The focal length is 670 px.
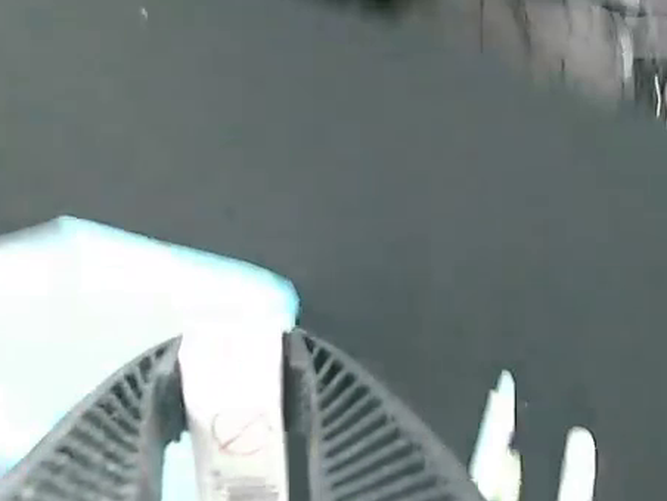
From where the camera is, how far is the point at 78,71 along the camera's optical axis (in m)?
0.394

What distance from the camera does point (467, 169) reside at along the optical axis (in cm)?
38.6

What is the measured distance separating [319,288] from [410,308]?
0.047 meters

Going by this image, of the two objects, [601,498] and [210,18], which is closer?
[601,498]

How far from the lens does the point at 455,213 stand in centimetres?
37.1

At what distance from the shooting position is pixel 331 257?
1.151 feet

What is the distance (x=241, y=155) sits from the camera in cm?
37.6

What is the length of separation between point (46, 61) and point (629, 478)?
1.261 feet

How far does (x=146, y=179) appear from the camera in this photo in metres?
0.362

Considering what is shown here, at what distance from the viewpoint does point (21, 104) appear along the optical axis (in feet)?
1.241

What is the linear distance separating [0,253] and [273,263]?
0.138 m

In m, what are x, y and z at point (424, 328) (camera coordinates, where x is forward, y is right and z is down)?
(0.337, 0.045, 0.039)

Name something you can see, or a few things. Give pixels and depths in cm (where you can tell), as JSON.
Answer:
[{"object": "white pen", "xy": [573, 479], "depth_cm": 30.9}, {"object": "glue stick", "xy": [233, 479]}]

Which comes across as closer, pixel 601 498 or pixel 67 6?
pixel 601 498

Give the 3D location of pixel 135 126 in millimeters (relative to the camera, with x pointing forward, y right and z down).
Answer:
(379, -114, -71)

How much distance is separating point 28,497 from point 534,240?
0.320 metres

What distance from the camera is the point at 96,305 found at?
31.5cm
